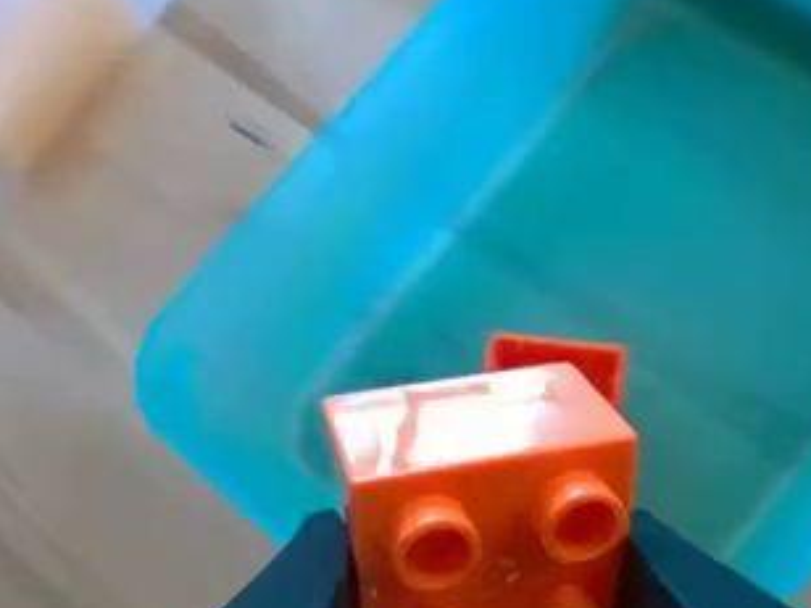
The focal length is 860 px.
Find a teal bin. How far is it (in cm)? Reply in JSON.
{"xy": [741, 151], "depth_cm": 22.7}
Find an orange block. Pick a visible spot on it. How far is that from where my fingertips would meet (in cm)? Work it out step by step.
Where the fingertips would meet: at (477, 550), depth ≈ 10.9 cm
Orange block: at (485, 456), depth ≈ 9.1 cm
Forward = object depth - fingertip depth = 9.1 - 10.9 = -1.8 cm
Right of the fingertips ≈ -0.1 cm
Down from the fingertips ≈ -1.3 cm
Straight-line distance = √(forward² + right² + down²) = √((-1.8)² + (-0.1)² + (-1.3)²) = 2.2 cm
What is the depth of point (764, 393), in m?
0.210
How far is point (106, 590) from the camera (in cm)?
23.6
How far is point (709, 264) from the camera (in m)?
0.222
